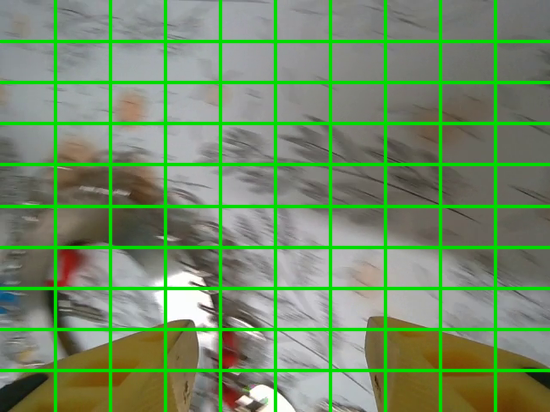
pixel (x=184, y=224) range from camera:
16.0 cm
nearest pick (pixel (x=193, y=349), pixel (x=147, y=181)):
pixel (x=193, y=349)
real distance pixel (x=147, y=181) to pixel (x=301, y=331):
10.2 cm
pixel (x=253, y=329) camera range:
15.3 cm
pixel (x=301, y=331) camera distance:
14.4 cm
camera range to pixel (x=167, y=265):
16.6 cm
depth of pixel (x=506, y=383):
5.8 cm
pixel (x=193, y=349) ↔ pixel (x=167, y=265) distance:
8.2 cm
